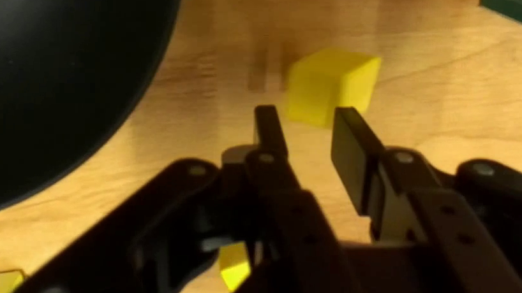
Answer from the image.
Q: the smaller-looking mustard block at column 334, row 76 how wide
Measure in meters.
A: about 0.033 m
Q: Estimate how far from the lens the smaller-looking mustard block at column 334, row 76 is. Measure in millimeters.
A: about 170 mm
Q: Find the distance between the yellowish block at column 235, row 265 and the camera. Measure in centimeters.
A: about 22.2 cm
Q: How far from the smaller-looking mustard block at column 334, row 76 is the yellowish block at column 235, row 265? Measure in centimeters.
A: about 10.8 cm
